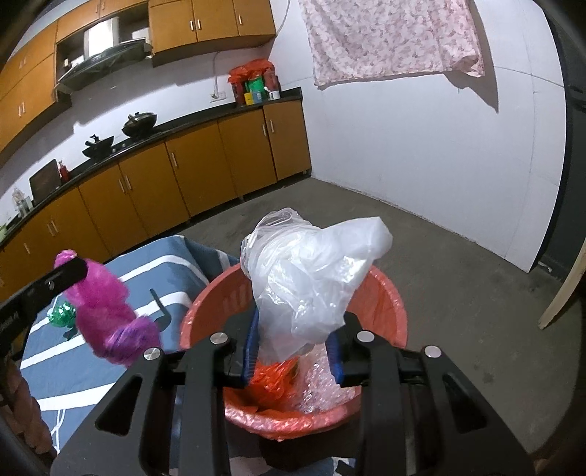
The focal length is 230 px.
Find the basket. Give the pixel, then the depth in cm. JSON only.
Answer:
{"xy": [388, 304], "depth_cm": 25.8}

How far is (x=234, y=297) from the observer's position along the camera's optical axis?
34.8 centimetres

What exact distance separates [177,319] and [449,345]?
0.813 m

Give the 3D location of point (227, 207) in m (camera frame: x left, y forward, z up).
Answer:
(0.553, 1.850, 0.261)

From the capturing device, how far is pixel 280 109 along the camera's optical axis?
164.7cm

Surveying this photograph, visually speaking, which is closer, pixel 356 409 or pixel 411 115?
pixel 356 409

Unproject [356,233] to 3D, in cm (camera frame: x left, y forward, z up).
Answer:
(-2.4, 8.2, 0.2)

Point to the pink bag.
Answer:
(110,315)

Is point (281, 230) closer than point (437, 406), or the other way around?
point (437, 406)

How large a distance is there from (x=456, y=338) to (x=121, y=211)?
6.749 ft

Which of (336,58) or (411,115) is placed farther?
(336,58)

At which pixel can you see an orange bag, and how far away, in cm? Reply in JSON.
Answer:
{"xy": [273, 377], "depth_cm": 25.9}

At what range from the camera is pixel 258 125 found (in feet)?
5.318

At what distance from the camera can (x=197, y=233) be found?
1.566 metres

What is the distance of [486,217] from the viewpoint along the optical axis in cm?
83.5

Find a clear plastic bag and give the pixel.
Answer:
(311, 278)

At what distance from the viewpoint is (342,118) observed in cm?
144.0

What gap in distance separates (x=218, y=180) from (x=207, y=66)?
1235 millimetres

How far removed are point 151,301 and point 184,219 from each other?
58.19 inches

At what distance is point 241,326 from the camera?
88 mm

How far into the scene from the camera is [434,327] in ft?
2.157
